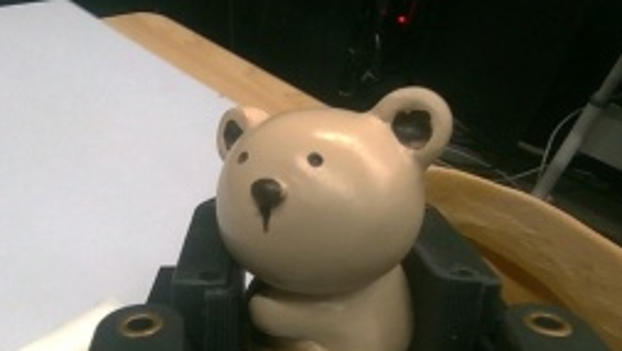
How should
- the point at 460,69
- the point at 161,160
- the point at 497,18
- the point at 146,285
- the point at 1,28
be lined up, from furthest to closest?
the point at 460,69, the point at 497,18, the point at 1,28, the point at 161,160, the point at 146,285

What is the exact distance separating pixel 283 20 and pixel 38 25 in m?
0.997

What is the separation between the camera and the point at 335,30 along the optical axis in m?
1.482

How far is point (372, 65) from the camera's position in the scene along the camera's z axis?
1.906m

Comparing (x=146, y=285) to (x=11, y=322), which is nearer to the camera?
(x=11, y=322)

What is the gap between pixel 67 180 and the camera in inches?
10.68

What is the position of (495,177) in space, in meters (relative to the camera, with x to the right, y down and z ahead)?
(0.579, 0.010, 1.764)

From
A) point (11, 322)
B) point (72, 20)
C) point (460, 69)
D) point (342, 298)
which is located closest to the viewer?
point (342, 298)

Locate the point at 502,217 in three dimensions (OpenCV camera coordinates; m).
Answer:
(0.032, 0.007, 0.093)

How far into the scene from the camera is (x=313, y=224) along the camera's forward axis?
0.069 metres

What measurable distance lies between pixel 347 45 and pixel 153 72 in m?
1.212

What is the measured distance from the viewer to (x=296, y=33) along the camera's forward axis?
1400mm

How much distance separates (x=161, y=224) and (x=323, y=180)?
210 mm

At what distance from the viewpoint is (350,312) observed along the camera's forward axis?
0.259ft

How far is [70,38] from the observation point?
402 millimetres

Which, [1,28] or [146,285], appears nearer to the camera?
[146,285]

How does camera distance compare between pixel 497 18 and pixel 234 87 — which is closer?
pixel 234 87

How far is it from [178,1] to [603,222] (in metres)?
1.398

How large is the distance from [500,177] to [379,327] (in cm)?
177.2

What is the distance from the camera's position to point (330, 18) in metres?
1.442

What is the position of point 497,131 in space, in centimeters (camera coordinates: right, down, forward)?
(57.0, -13.4, 172.1)

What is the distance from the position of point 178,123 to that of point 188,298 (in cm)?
28.8

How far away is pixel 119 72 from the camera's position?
0.379 meters
